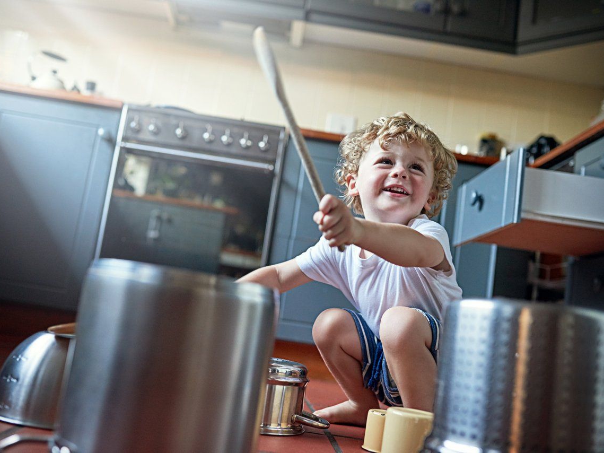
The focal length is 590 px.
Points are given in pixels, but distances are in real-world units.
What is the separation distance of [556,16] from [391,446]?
2028 mm

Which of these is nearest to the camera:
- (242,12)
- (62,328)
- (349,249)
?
(62,328)

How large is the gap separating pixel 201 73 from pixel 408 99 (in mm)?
939

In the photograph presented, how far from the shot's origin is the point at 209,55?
105 inches

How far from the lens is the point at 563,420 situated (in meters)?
0.44

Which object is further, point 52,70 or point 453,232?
point 52,70

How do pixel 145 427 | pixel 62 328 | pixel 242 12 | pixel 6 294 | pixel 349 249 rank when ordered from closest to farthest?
pixel 145 427 → pixel 62 328 → pixel 349 249 → pixel 6 294 → pixel 242 12

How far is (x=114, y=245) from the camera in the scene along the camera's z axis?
195 centimetres

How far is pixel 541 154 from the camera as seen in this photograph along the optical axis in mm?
2214

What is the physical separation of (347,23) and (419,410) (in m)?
1.84

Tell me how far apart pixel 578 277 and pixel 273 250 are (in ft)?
3.04

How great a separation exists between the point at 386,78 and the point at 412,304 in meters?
1.90

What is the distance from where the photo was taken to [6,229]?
1.93 meters

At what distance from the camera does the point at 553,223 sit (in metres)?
1.31

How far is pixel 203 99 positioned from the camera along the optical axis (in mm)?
2629

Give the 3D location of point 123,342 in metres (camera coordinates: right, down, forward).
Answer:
(-0.13, 0.09, 0.44)

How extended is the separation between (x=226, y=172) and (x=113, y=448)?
1.63m

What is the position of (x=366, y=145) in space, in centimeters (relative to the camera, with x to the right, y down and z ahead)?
(12, -16, 114)

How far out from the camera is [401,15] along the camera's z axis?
7.55 feet

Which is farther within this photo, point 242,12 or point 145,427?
point 242,12

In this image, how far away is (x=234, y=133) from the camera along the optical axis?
78.2 inches

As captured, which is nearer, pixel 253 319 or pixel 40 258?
pixel 253 319

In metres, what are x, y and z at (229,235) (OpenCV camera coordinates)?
(-0.25, 0.03, 2.01)
